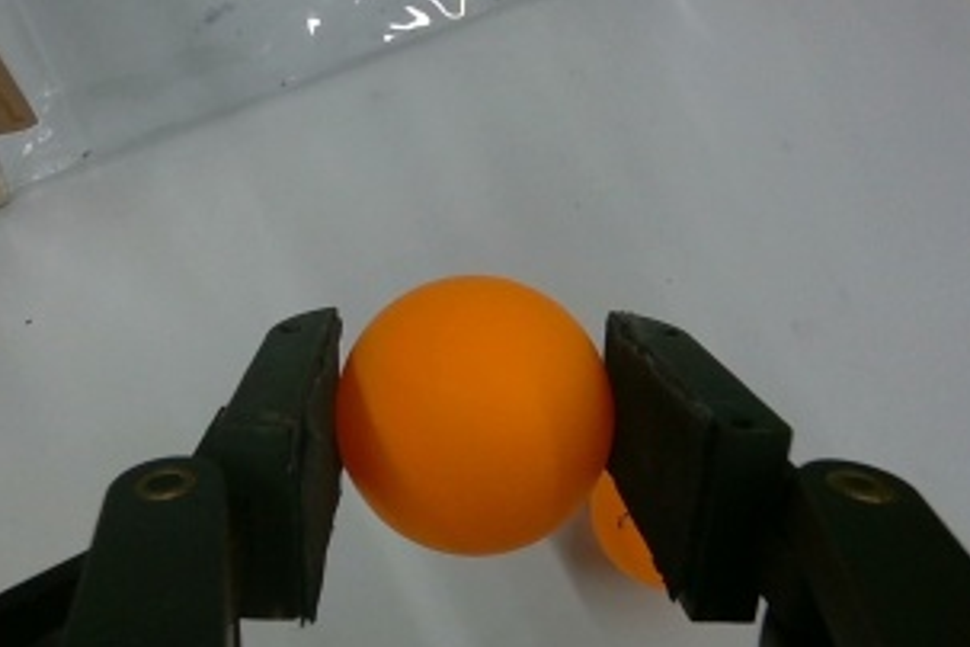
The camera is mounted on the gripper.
48 millimeters: is the orange ball at [475, 411] wider than that? Reply YES or NO.
NO

Estimate the distance from the camera to the white table sheet at [856, 184]. In millimeters, please.
230 millimeters

Estimate the camera's range to the orange ball at [475, 411]. In millimeters, please.
77 millimeters

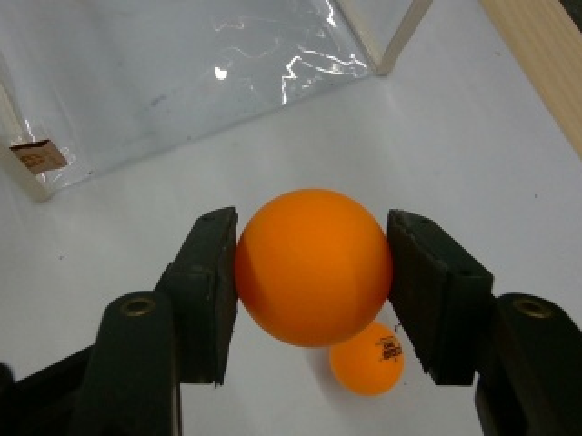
Estimate the distance from the camera to the orange ball at [313, 266]. In millimeters, please.
80 millimeters

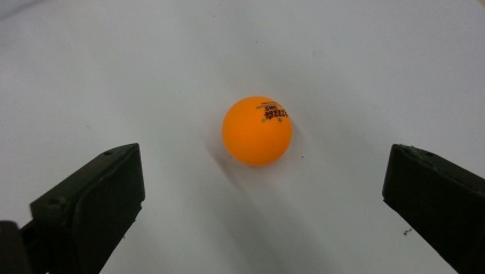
Estimate the distance from the camera to the orange ping-pong ball at [257, 131]. In millimeters, please.
125 millimeters

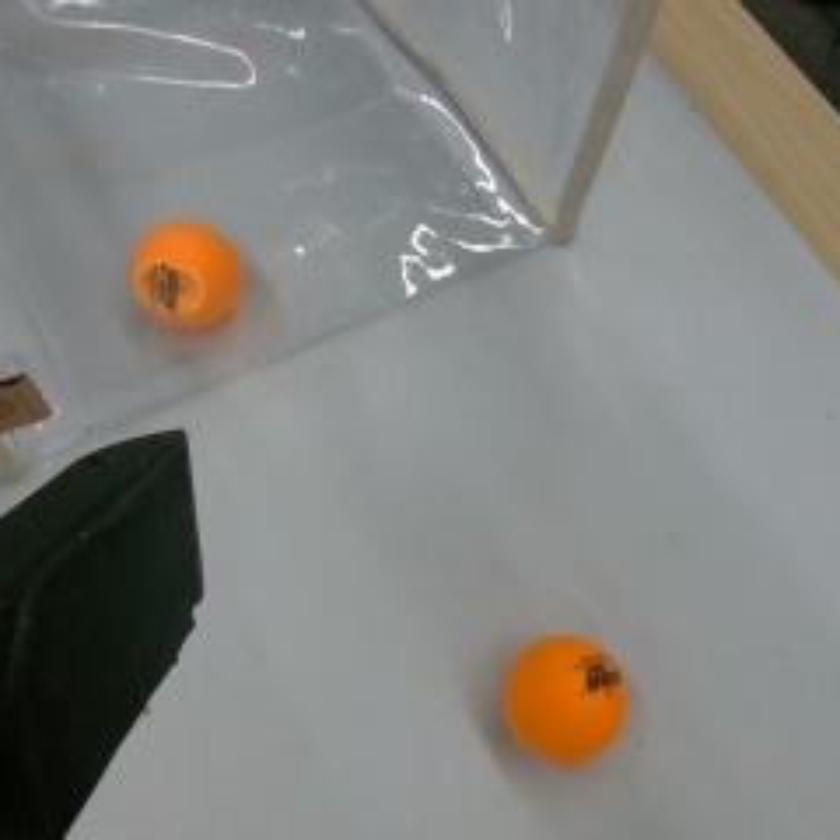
Estimate the distance from the camera to the loose ball at [565, 694]. In millimeters, please.
234 millimeters

